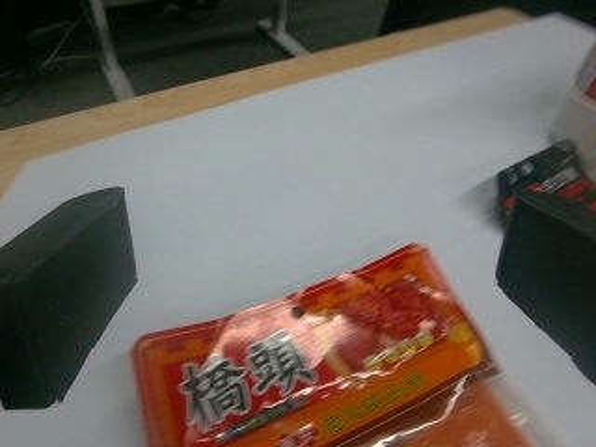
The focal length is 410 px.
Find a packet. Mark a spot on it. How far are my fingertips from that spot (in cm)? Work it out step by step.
Where the fingertips would meet: pixel (308, 206), depth ≈ 10.8 cm
Packet: pixel (349, 364), depth ≈ 21.3 cm
Ahead = object depth - fingertip depth = 21.3 - 10.8 = 10.5 cm
Right of the fingertips ≈ 2.6 cm
Down from the fingertips ≈ 7.9 cm
Distance = √(ahead² + right² + down²) = √(10.5² + 2.6² + 7.9²) = 13.4 cm
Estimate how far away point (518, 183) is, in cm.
31.3
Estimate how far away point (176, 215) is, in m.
0.284
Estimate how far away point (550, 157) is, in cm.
33.3
